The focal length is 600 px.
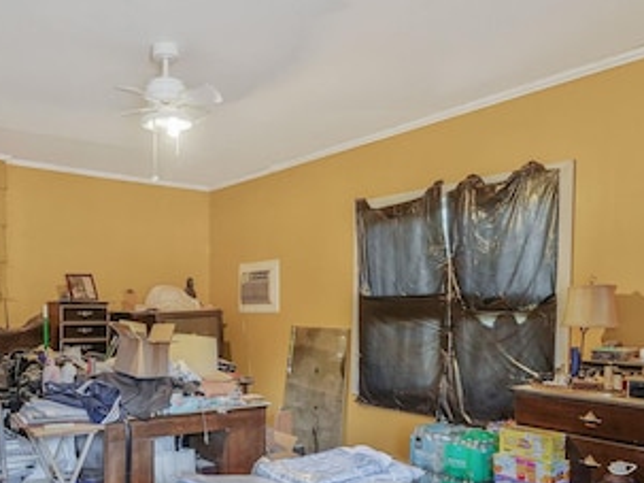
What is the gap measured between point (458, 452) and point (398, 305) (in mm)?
1234

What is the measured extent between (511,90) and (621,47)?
669 millimetres

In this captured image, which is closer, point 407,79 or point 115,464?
point 115,464

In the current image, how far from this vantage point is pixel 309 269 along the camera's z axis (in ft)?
17.8

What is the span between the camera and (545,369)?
3.74 m

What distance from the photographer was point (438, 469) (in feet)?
12.5

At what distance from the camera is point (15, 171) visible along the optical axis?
5.34 m

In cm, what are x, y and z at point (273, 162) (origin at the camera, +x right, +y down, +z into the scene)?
(-50, -72, 580)

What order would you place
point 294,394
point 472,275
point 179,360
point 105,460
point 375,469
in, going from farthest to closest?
point 294,394, point 472,275, point 179,360, point 105,460, point 375,469

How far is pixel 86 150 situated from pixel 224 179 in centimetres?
165

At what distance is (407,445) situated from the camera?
444 centimetres

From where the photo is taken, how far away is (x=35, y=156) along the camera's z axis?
5275 mm

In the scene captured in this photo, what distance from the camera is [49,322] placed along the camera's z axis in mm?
5025

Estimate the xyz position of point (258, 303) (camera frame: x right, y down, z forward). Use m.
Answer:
(-0.66, 0.63, 5.93)

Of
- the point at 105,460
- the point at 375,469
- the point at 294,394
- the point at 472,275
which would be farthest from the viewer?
the point at 294,394

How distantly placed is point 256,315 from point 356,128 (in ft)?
7.07

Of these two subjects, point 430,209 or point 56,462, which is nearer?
point 56,462

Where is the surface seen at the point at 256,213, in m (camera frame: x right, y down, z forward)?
(-0.69, -0.26, 6.09)

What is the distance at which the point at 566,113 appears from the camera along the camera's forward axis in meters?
3.86

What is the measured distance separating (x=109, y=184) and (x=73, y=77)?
260cm

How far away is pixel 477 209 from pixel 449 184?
32 cm

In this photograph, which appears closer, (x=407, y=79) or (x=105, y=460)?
(x=105, y=460)

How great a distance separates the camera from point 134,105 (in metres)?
4.16
